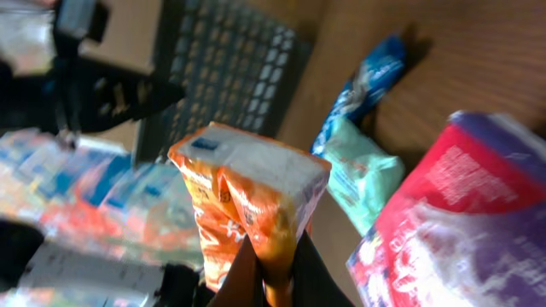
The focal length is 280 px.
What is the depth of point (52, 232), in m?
1.055
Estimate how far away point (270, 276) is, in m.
0.080
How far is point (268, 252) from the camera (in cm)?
7.6
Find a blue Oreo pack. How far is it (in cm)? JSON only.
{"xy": [376, 78], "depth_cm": 26.4}
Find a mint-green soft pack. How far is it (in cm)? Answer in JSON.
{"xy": [367, 174], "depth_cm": 22.2}
